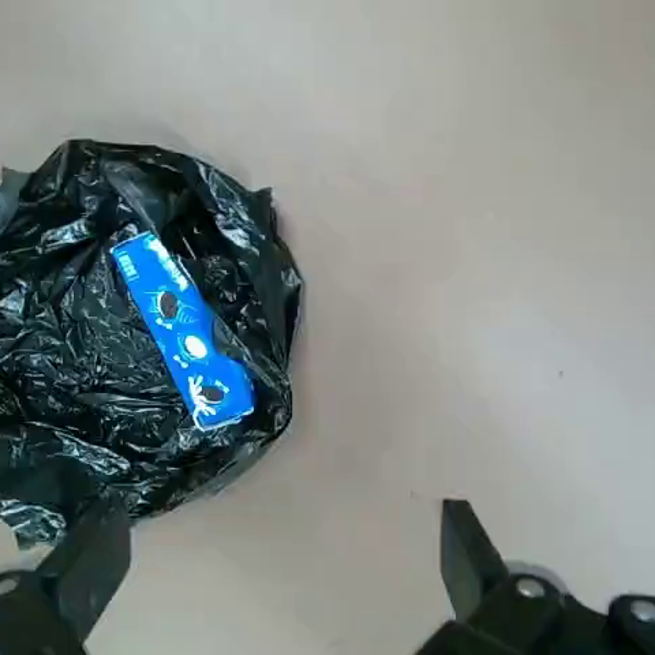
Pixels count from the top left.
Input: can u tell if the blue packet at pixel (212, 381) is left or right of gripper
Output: Left
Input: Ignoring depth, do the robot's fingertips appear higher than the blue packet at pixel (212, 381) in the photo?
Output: No
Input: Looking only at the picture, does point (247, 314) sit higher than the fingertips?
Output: Yes
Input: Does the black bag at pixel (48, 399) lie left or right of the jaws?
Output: Left
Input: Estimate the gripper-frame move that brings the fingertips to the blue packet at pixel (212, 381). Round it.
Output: 9cm left, 3cm down, 30cm forward
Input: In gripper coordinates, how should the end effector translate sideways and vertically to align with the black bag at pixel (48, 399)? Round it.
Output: 26cm left, 6cm down
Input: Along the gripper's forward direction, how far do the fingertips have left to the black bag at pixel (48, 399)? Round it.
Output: 35cm
